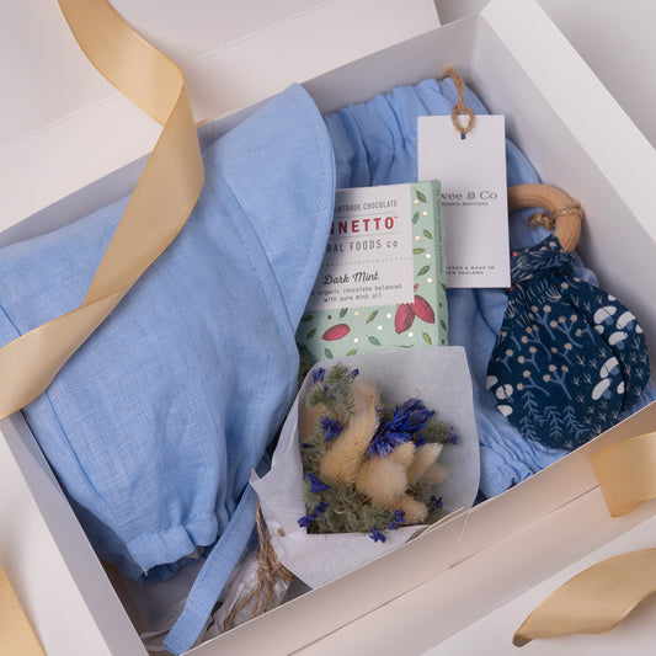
[INFO] 3D dist the purple dried flower at (399, 427) to the white paper wrapping around bouquet at (394, 388): 49 mm
[INFO] the dried flower posy depth from viewpoint: 522 mm
[INFO] the white hang tag estimated length: 100 mm
[INFO] camera range to the white paper wrapping around bouquet: 578 mm
